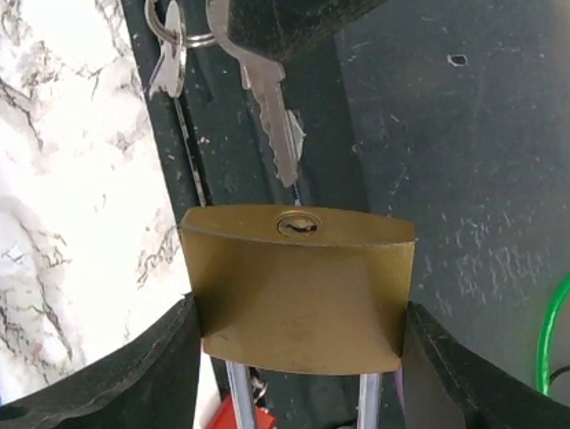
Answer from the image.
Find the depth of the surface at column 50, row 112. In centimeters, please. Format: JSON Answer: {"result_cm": 29.4}
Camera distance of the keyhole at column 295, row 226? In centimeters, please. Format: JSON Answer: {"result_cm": 12.8}
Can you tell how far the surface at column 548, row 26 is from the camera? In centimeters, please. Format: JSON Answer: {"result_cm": 55.2}
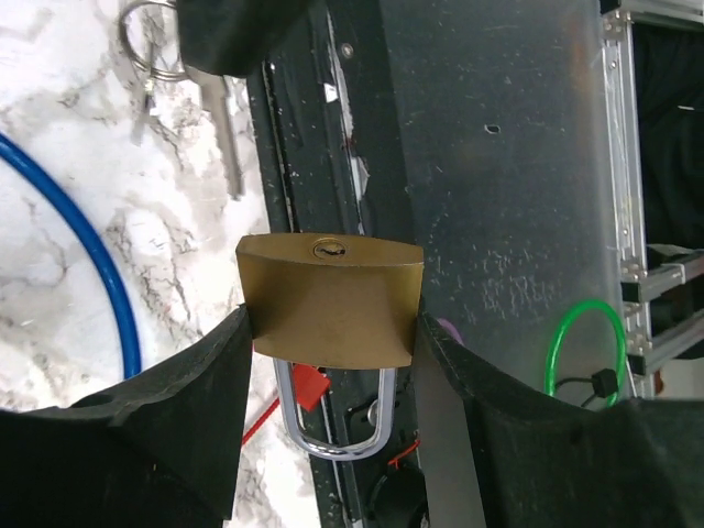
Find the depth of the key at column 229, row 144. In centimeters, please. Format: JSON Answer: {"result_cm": 33.8}
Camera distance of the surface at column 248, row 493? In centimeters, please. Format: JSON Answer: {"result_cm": 35.6}
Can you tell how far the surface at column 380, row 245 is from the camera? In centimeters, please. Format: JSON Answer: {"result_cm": 13.0}
